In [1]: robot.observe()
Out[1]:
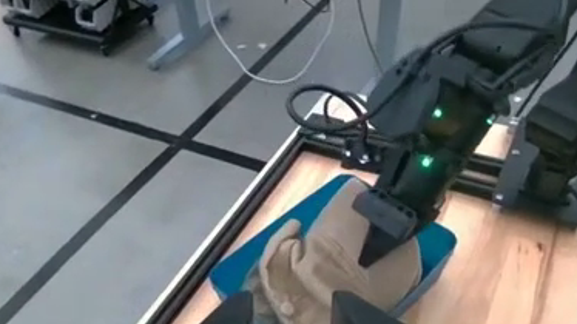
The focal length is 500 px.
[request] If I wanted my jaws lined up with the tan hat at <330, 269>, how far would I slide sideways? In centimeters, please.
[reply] right by 7.3 cm
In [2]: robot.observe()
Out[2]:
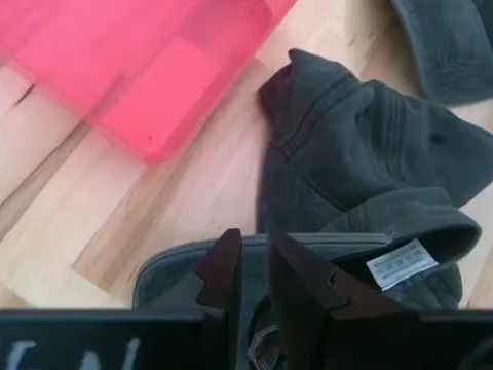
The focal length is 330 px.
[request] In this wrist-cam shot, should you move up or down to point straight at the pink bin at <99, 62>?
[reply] up
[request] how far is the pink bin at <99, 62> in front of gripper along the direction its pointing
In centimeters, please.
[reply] 15.5 cm
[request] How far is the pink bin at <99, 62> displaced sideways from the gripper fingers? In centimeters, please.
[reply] left by 10.0 cm
